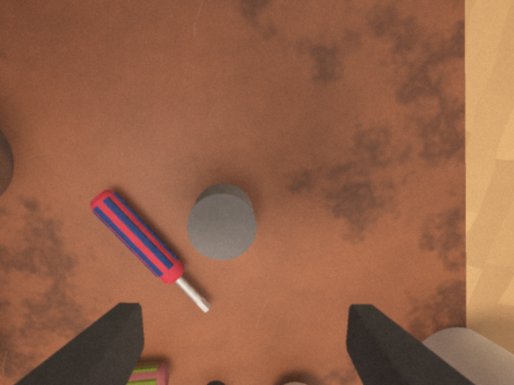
1. Should the TCP slide left or right to align with the screwdriver at pixel 147,379?
left
2. Sideways adjustment for the cylinder (inches)? Number only. Count left as positive.
0.5
3. tool tip to the surface at 245,82, in tool frame
(in inches) Number only. Use signs: + is left and down and forward.
0.0, -3.6, 4.6
